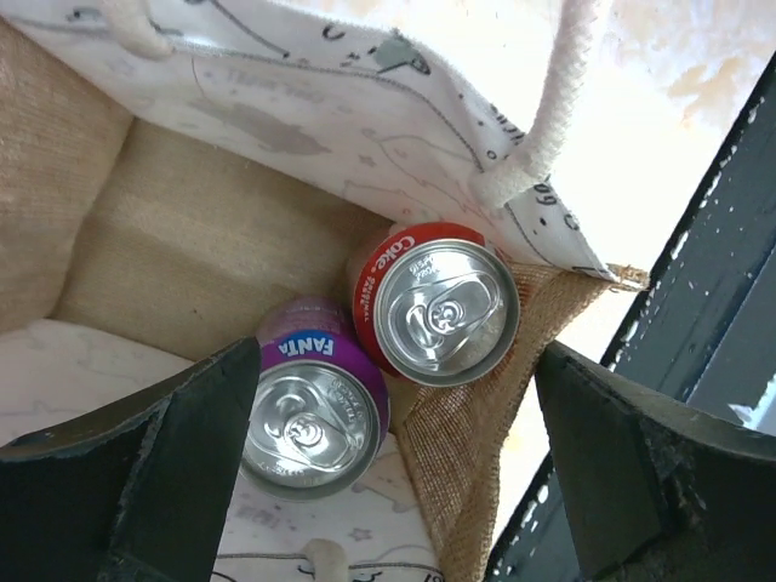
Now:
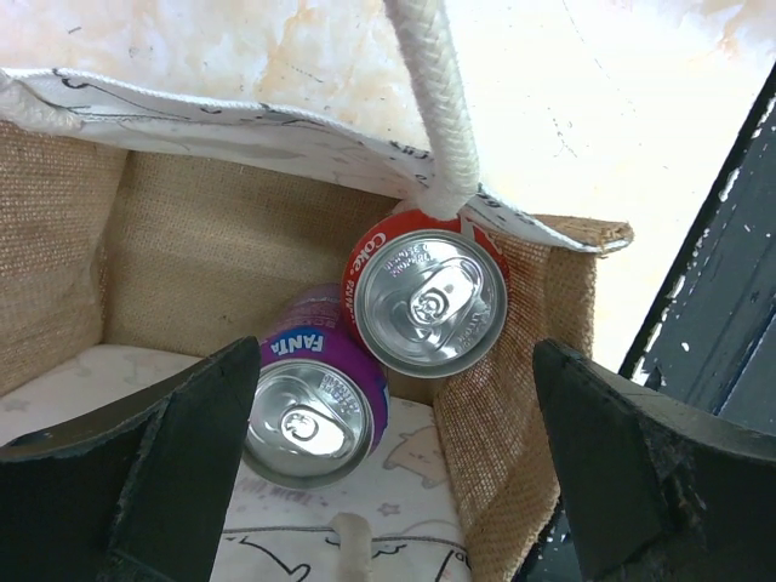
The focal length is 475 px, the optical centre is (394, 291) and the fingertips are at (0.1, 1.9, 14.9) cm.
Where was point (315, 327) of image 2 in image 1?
[323, 332]
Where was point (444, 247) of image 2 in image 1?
[467, 260]
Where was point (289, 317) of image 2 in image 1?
[285, 321]
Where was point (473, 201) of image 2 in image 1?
[521, 199]
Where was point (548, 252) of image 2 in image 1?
[553, 277]
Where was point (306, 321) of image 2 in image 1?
[311, 326]
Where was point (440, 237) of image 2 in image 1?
[466, 248]
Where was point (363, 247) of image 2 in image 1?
[388, 248]
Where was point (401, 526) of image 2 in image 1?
[375, 553]
